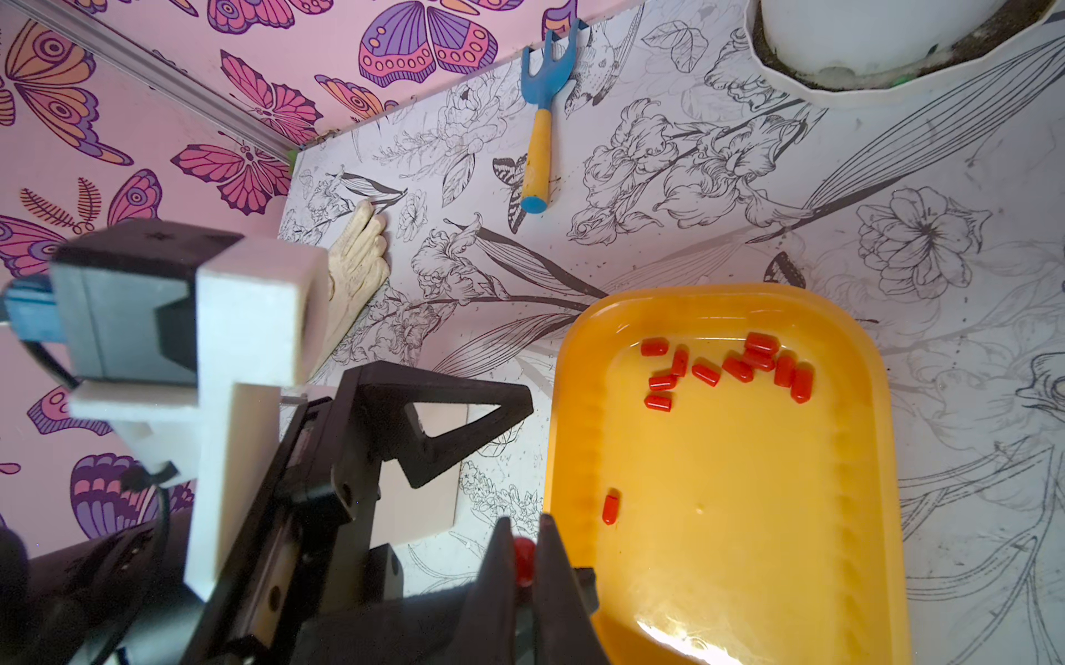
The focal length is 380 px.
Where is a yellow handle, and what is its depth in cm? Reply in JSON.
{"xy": [538, 167], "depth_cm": 35.4}
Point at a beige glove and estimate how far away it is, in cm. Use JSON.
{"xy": [356, 264], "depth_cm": 50.3}
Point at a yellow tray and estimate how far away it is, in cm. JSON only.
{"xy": [749, 555], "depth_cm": 22.9}
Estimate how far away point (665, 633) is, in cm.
24.3
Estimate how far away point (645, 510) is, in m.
0.264
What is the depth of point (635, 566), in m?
0.260
